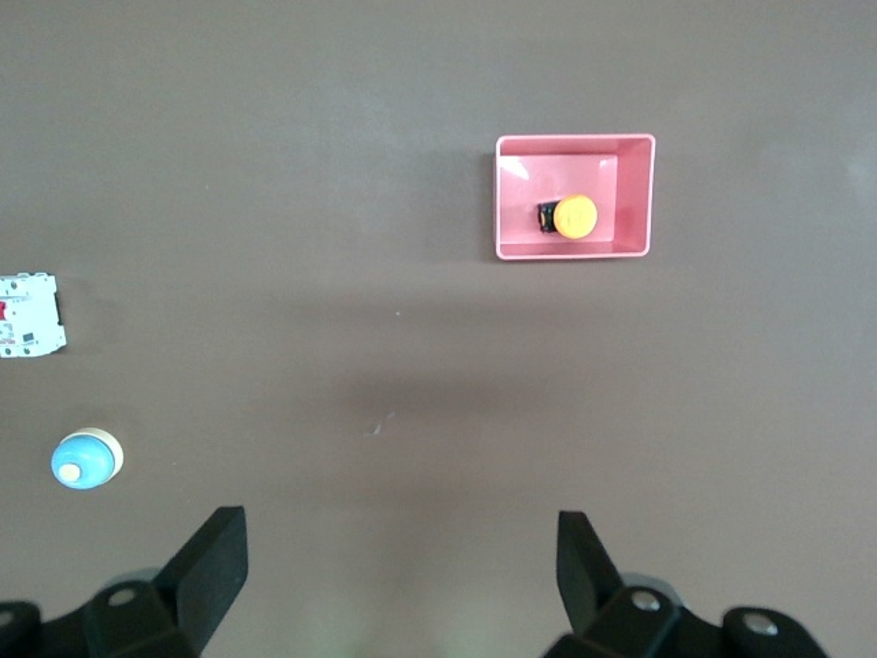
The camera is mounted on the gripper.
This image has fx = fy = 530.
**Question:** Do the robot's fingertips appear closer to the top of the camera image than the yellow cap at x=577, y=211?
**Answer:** no

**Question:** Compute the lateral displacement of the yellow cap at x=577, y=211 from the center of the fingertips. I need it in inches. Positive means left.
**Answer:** -5.3

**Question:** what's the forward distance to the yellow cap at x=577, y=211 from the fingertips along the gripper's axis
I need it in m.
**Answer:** 0.319

